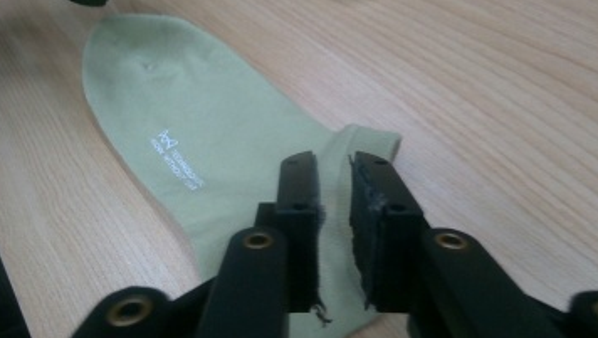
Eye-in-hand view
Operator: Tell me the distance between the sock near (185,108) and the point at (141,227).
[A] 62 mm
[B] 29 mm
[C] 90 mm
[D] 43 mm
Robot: A
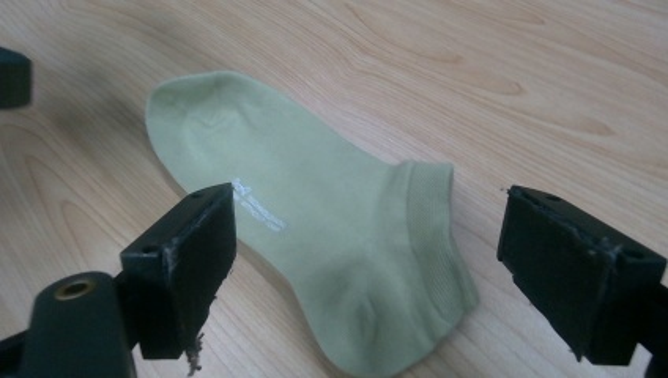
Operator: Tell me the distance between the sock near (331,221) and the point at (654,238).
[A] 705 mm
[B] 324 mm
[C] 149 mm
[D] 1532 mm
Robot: C
